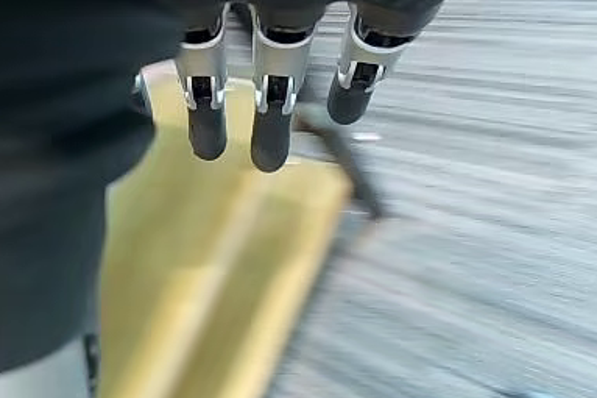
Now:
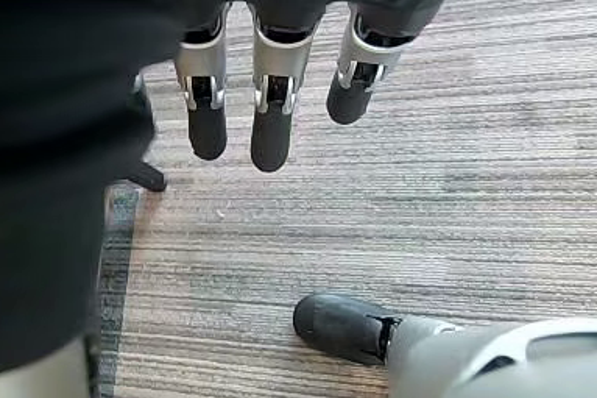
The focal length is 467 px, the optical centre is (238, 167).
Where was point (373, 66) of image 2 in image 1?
on the gripper
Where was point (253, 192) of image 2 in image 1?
[484, 256]
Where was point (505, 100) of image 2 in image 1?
out of view
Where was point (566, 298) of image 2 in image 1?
out of view
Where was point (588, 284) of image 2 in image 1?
out of view
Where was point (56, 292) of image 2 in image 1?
on the gripper
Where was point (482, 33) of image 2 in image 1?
out of view
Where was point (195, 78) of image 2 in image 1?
on the gripper
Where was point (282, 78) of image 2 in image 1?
on the gripper
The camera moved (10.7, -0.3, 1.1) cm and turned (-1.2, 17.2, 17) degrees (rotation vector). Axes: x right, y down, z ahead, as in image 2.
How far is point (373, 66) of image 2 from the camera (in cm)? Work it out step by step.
Match in image 1: it moves with the camera, so can't triangulate
Depth ≈ 13.7 cm
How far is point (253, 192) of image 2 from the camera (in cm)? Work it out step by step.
Match in image 1: (484, 256)
Lens distortion: small
Corrected for the turn = (484, 256) rotated by (1.2, -17.2, -17) degrees = (338, 189)
Disparity in x = 338 - 253 = 85 px
Pixels from centre = 338 - 238 = 100 px
Depth = (focal length · move right - pixels from centre · move ahead) / disparity = (467 · 10.7 - 100 · 1.1) / 85 = (4996.9 - 110) / 85 = 4886.9 / 85 = 57.5 cm
